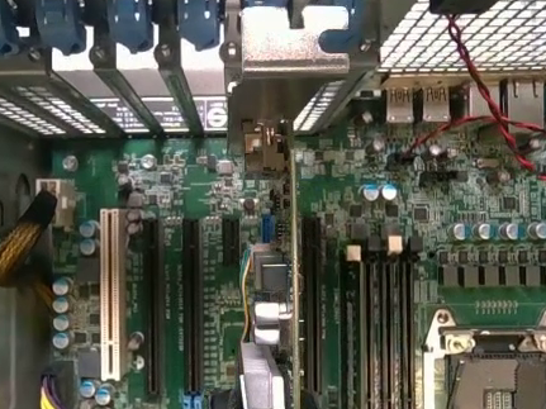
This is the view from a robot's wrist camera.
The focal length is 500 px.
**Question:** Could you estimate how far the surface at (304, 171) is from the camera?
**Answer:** 0.265 meters.

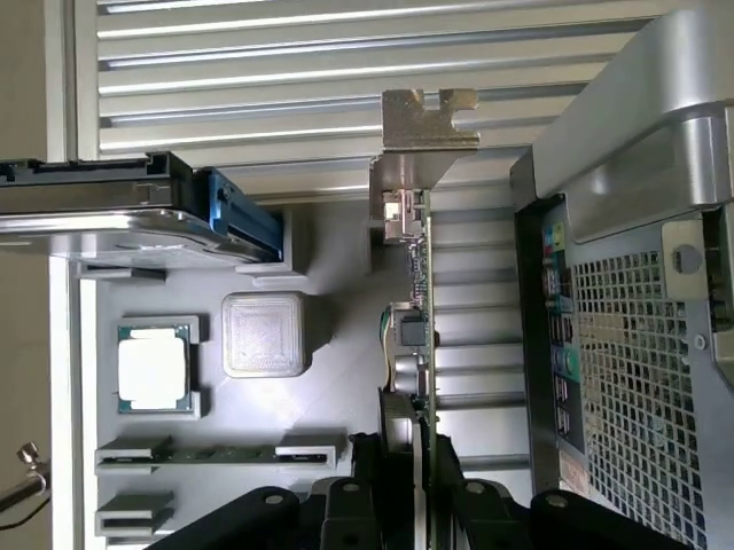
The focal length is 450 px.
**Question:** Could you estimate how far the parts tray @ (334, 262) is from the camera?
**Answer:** 0.295 meters.

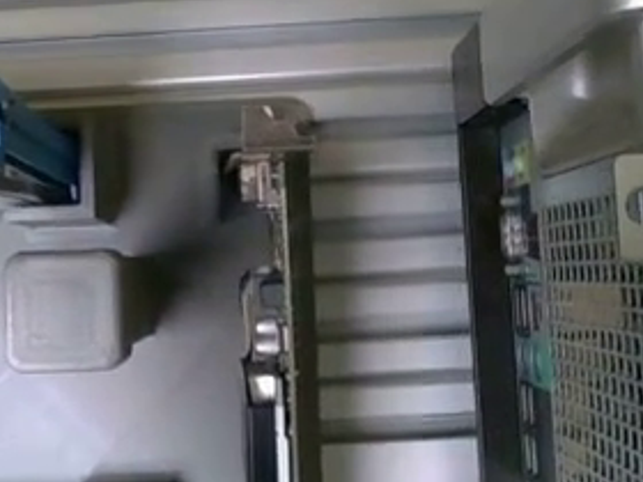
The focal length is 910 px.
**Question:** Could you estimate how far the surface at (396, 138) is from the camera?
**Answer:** 0.364 meters.

